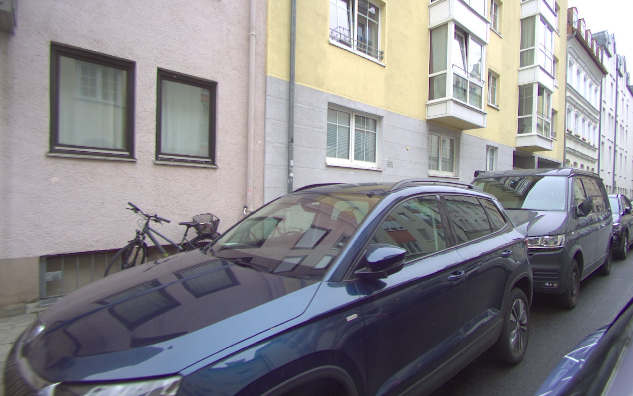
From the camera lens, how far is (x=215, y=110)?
212 inches

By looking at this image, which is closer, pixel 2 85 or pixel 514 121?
pixel 2 85

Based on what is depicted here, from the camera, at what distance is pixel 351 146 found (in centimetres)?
757

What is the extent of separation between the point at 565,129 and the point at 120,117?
2186 cm

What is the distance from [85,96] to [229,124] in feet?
6.59

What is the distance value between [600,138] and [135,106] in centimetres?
3195

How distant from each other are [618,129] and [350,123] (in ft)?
117

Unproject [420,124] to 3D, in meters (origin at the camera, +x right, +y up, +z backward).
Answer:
(3.01, 1.88, -9.10)

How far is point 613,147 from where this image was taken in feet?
93.0

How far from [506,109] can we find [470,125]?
3.79 m

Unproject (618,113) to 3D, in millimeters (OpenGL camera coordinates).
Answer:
(28058, 7099, -29935)

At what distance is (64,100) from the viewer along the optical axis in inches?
172

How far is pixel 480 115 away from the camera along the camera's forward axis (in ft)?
31.9

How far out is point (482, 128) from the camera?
11.6 meters

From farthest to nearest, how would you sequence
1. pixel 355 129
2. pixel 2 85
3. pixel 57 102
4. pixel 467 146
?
pixel 467 146
pixel 355 129
pixel 57 102
pixel 2 85

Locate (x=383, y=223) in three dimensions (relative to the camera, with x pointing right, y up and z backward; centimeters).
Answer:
(69, -27, -319)

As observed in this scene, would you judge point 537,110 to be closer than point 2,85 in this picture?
No

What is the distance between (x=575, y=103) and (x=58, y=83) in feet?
82.8

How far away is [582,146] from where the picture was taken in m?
21.3

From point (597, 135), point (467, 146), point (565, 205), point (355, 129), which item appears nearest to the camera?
point (565, 205)

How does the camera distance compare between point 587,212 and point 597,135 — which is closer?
point 587,212

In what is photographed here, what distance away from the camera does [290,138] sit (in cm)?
612

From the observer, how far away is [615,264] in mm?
6549
